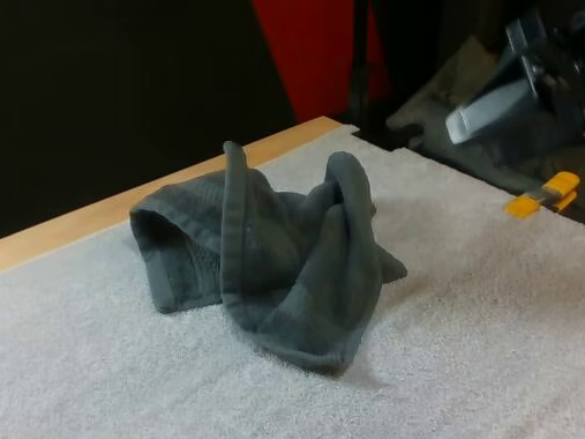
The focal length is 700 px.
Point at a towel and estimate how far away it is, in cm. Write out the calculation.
Location: (293, 263)
Opposite edges: (154, 193), (382, 282)
Apparent size = sqrt((382 - 154)^2 + (282 - 193)^2) = 245 px
True size: about 21.7 cm
Depth = focal length * true size / apparent size = 700 * 21.7 / 245 = 62.0 cm
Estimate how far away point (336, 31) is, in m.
1.510
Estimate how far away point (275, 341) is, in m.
0.545
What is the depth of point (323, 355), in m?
0.539
